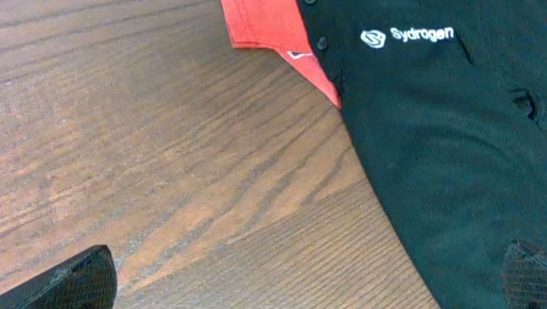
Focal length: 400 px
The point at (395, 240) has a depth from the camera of 318 mm.
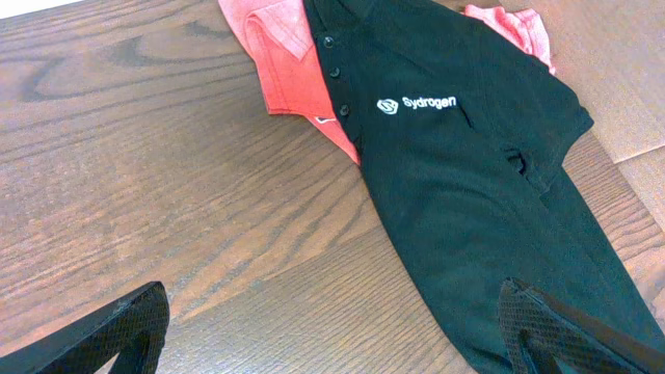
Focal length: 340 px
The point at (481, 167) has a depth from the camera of 342 mm.
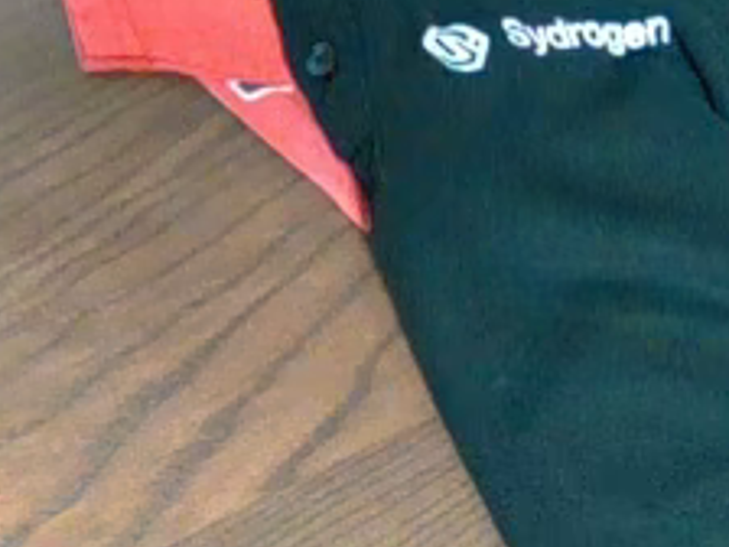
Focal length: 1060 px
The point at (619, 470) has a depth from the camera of 329 mm.
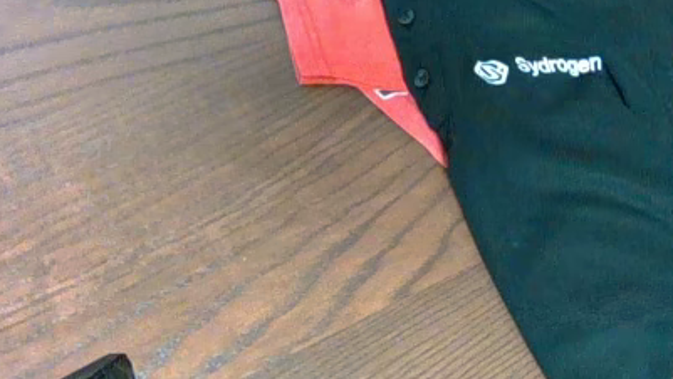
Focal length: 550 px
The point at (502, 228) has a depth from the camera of 318 mm.
